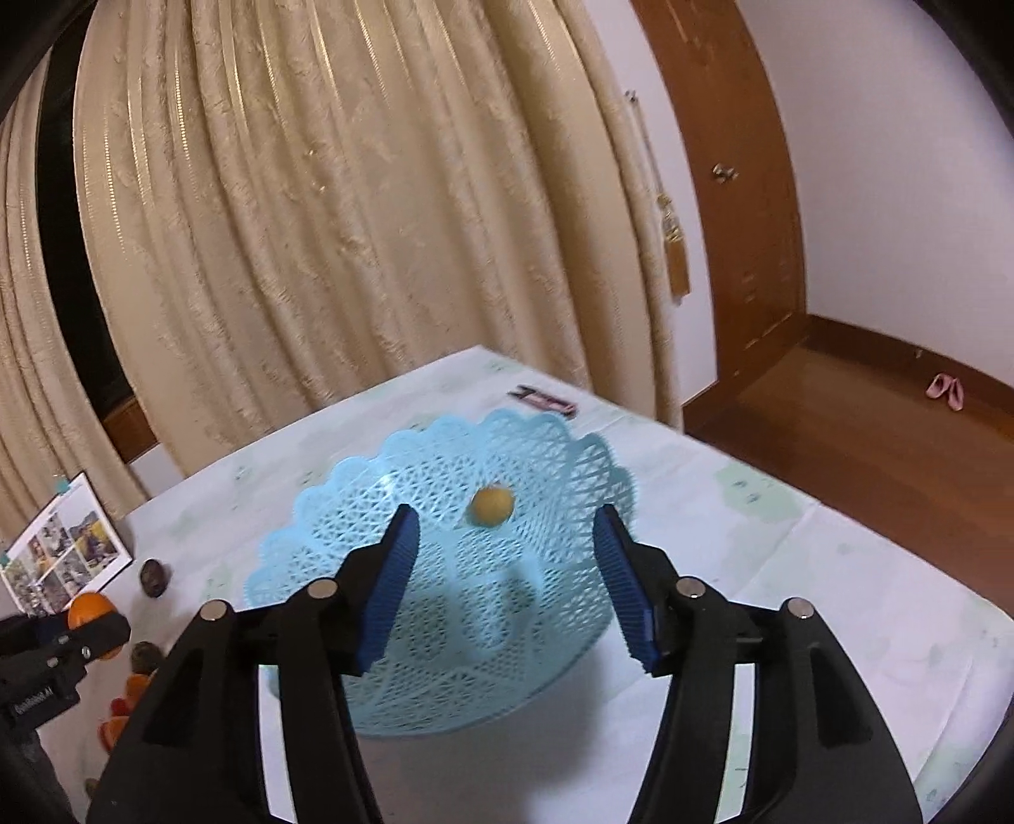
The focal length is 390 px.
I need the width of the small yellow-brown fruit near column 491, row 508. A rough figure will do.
0.03 meters

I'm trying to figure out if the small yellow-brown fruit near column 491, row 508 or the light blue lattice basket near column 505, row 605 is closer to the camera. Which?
The light blue lattice basket

